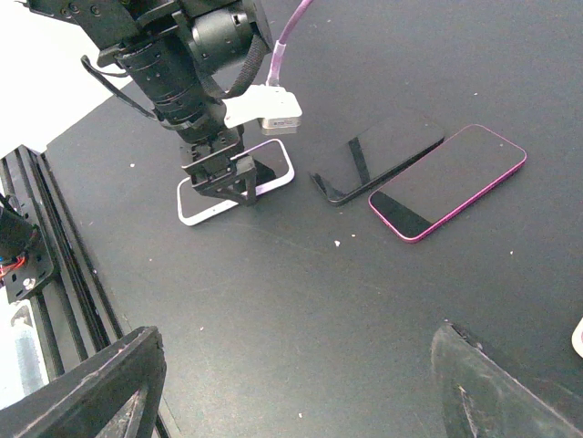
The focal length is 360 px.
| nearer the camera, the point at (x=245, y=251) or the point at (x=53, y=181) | The point at (x=245, y=251). |
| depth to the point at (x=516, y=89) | 15.6 inches. |
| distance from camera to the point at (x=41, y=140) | 29.2 inches. |
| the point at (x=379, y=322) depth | 12.1 inches. |
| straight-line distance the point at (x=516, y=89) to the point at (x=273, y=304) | 14.1 inches. |
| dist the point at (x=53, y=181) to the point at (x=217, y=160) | 16.7 inches. |
